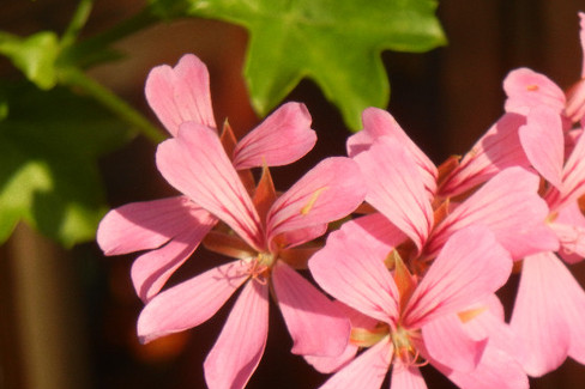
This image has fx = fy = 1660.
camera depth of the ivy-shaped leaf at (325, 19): 309 millimetres.
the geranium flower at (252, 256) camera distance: 256 millimetres.
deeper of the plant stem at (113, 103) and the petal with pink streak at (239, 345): The plant stem.
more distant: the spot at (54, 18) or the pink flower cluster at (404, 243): The spot at (54, 18).
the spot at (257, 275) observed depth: 252 millimetres.
